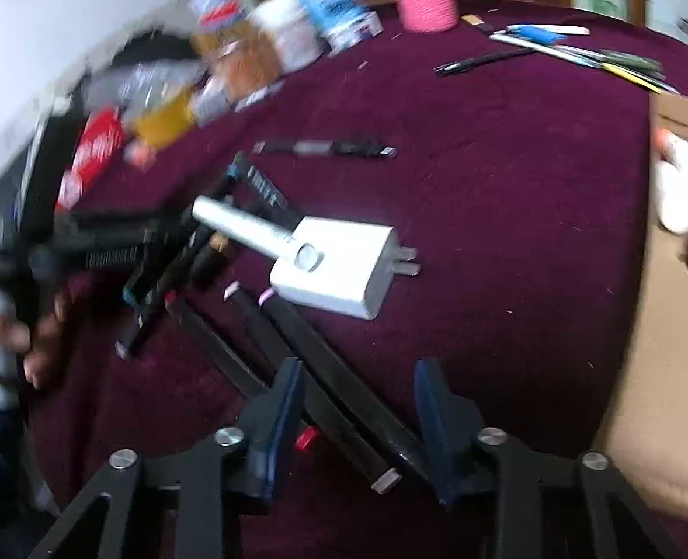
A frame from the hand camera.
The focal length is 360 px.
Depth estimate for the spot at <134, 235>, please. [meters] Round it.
Somewhere near 0.21 meters.
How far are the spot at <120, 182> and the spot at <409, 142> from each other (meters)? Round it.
My estimate is 0.40 meters.
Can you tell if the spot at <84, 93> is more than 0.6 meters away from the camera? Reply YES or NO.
YES.
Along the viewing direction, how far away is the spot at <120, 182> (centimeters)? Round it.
Around 42 centimeters.
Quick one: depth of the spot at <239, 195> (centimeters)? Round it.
Depth: 30 centimeters.
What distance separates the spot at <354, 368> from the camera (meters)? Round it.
It's about 0.18 meters away.
